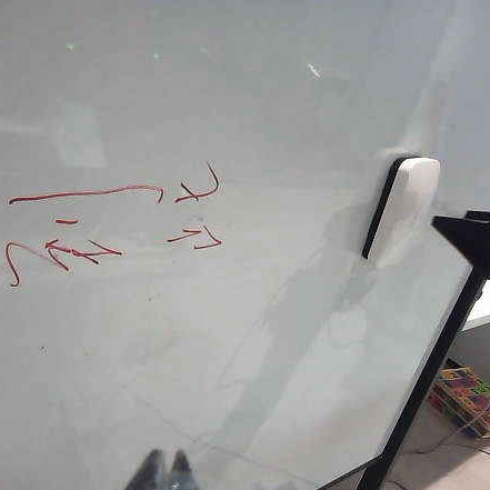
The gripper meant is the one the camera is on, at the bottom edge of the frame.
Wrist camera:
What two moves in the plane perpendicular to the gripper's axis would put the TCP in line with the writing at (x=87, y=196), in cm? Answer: You'd move 8.3 cm left and 4.6 cm down.
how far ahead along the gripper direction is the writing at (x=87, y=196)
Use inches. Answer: It's 10.3 in.
